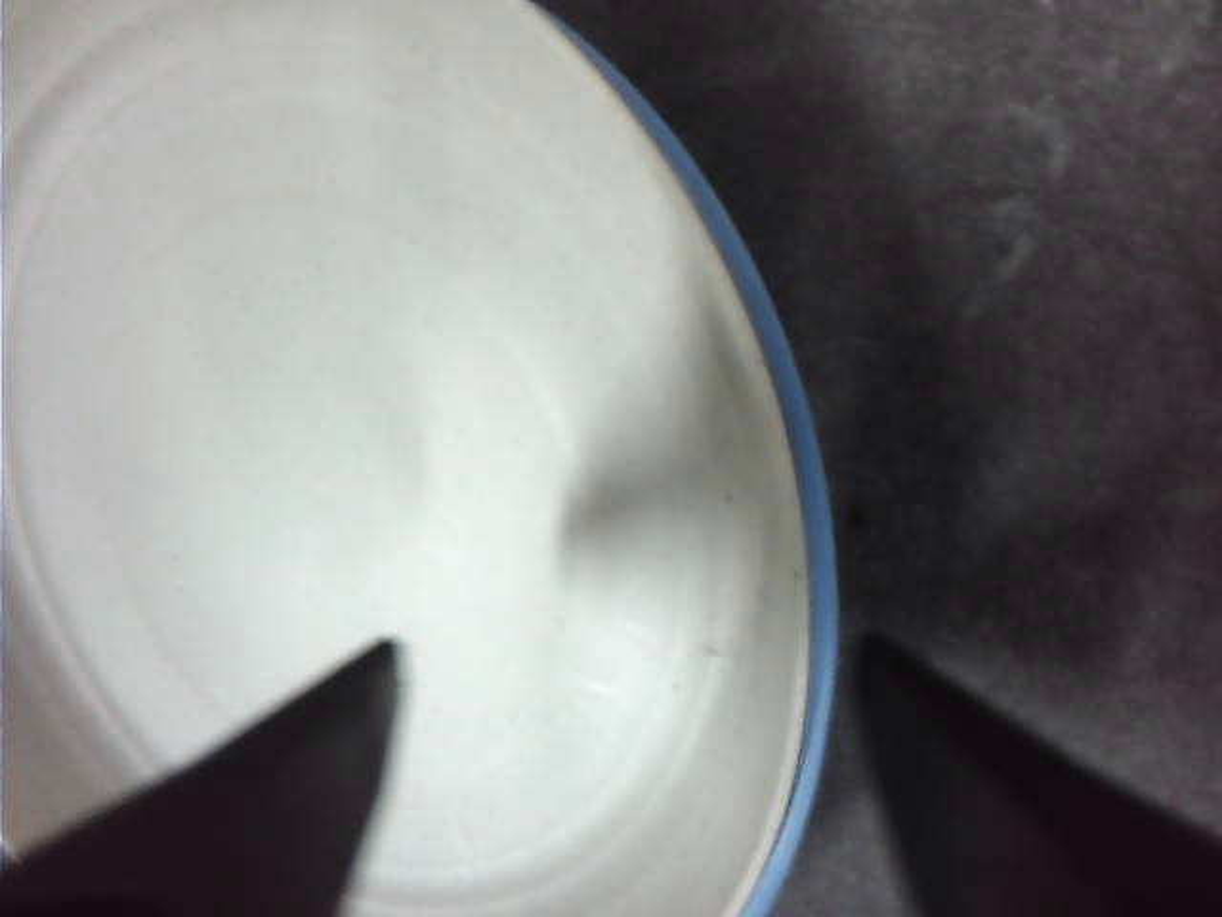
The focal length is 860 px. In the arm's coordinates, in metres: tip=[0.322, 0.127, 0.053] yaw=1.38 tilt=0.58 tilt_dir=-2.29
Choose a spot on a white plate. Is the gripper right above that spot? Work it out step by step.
White plate: pixel (384, 348)
Spot straight below the gripper: (683, 633)
Error right in the picture ≈ -0.059 m
Error up in the picture ≈ 0.045 m
Picture right, in the arm's axes = (cos(yaw), sin(yaw)) = (cos(1.38), sin(1.38)) = (0.190, 0.982)
Picture up, in the arm's axes = (-sin(yaw), cos(yaw)) = (-0.982, 0.190)
Move = error right × picture right + error up × picture up = -0.059 × (0.190, 0.982) + 0.045 × (-0.982, 0.190) = (-0.055, -0.049) m
Target = tip + move = (0.322, 0.127) + (-0.055, -0.049) = (0.267, 0.078) m
Distance to move = √((-0.055)² + (-0.049)²) = 0.074 m
Lined up (within 0.02 m)? 0.074 ≥ 0.02, so no
